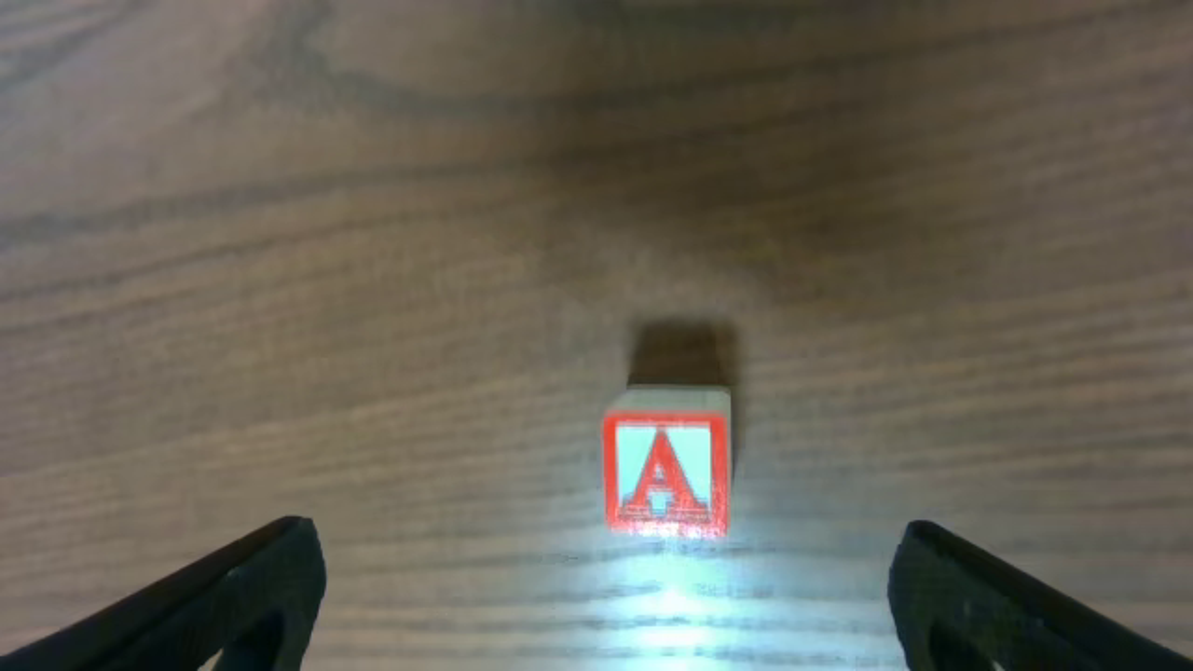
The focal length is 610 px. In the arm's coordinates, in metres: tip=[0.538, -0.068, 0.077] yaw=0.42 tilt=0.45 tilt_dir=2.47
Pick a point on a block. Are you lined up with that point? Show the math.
Block: pixel (670, 474)
Going straight down, the gripper lands at: (643, 464)
Offset right in the picture: about 0.006 m
Offset up in the picture: about -0.003 m
Picture right, in the arm's axes = (cos(yaw), sin(yaw)) = (cos(0.42), sin(0.42)) = (0.913, 0.408)
Picture up, in the arm's axes = (-sin(yaw), cos(yaw)) = (-0.408, 0.913)
Move = offset right * picture right + offset up * picture up = 0.006 * (0.913, 0.408) + (-0.003) * (-0.408, 0.913) = (0.007, 0.000) m
New position = tip + move = (0.538, -0.068) + (0.007, 0.000) = (0.545, -0.068) m
Length of the move = sqrt(0.007^2 + 0.000^2) = 0.007 m
Lined up (within 0.02 m)? 0.007 < 0.02, so yes
